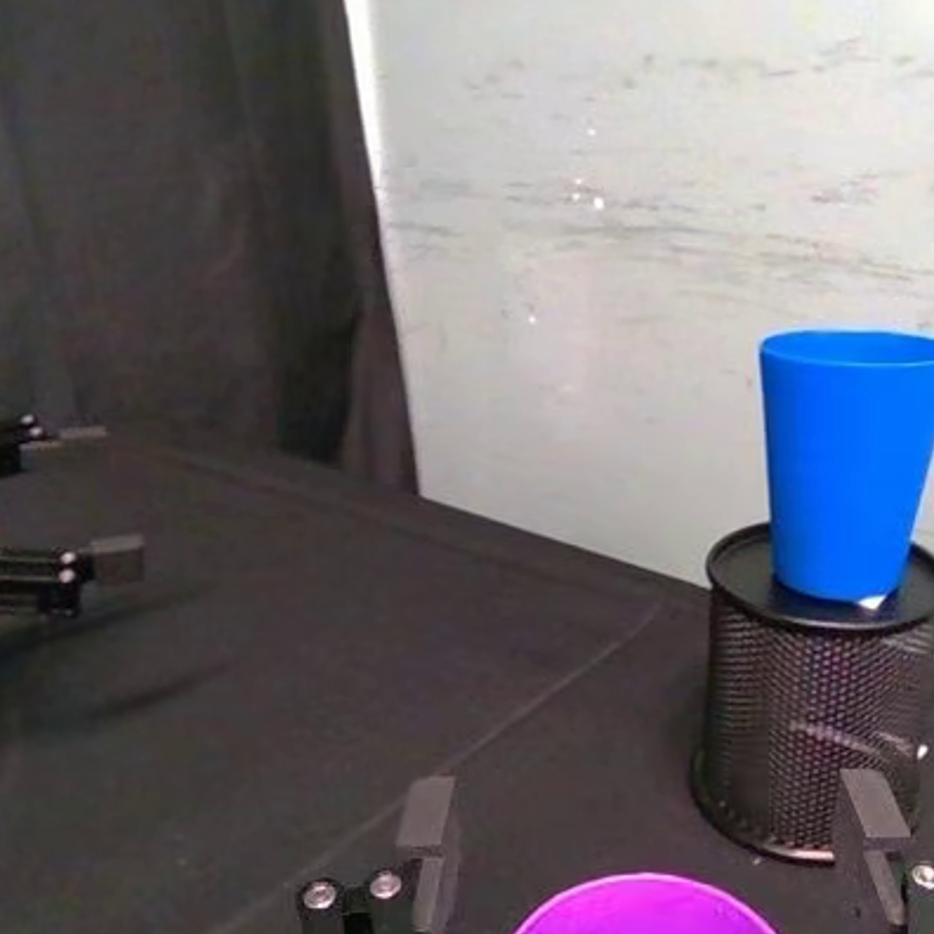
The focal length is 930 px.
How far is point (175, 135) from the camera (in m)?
0.839
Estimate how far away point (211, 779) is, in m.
0.377
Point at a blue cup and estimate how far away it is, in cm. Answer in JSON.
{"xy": [854, 399], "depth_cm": 28.0}
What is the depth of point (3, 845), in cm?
34.2
